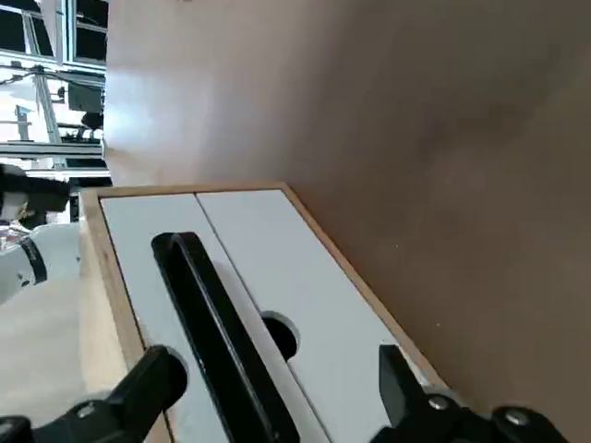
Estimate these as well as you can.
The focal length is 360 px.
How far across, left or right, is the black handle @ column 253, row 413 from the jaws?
1.4 cm left or so.
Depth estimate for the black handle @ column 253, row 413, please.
18.3 cm or so.
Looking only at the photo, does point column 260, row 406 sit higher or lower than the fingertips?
In the photo, point column 260, row 406 appears lower than the fingertips.
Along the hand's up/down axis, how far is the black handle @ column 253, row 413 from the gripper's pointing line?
Should be 4.6 cm down.
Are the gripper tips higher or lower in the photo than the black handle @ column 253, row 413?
The gripper tips are higher in the photo.
